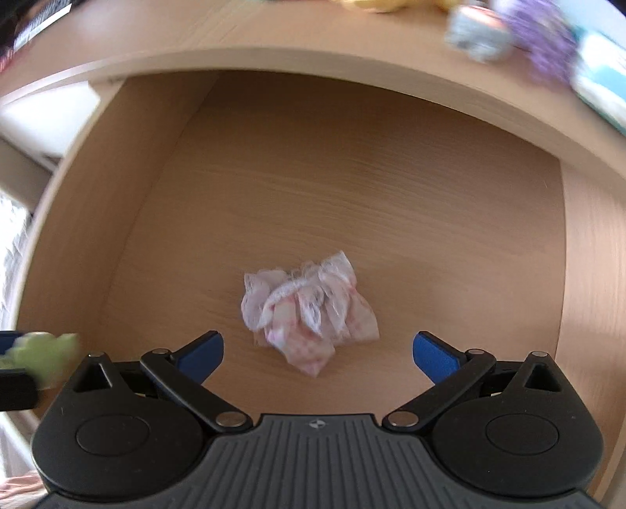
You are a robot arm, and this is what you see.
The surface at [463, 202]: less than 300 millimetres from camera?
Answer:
Yep.
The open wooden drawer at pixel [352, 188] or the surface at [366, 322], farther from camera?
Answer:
The open wooden drawer at pixel [352, 188].
